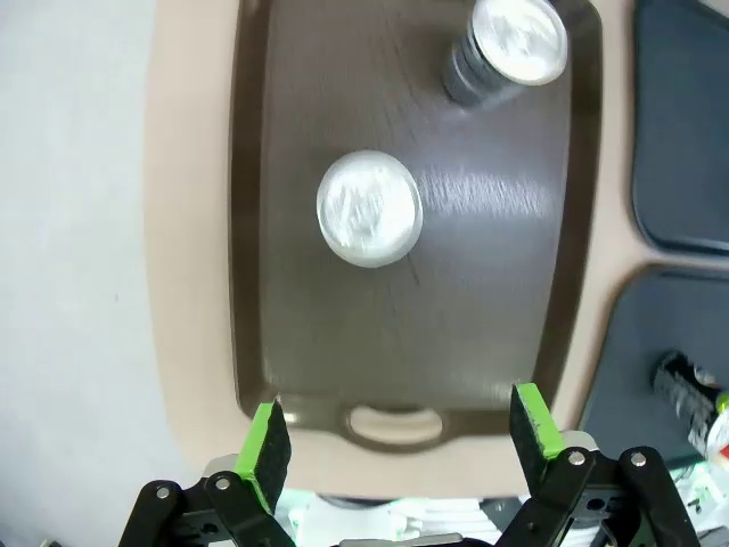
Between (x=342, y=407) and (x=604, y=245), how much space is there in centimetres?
28.2

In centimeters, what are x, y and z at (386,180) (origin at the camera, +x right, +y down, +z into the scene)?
(0.7, -5.6, 19.6)

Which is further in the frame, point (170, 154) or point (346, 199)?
point (170, 154)

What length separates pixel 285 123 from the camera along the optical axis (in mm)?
294

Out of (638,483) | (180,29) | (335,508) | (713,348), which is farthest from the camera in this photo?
(335,508)

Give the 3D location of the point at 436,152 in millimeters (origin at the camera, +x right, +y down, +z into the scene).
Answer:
(50, -109, 301)

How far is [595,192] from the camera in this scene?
0.287 m

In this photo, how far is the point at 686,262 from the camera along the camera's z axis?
0.332 metres

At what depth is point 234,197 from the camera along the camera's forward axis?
291 mm

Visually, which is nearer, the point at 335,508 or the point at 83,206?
the point at 83,206

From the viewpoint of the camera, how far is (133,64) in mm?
272

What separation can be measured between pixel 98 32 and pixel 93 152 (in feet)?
0.380

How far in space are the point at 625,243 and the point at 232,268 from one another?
0.343 m

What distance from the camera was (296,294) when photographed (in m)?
0.338

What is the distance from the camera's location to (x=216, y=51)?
0.896ft

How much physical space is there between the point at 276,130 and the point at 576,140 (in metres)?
0.242

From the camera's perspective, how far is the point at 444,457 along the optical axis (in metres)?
0.398
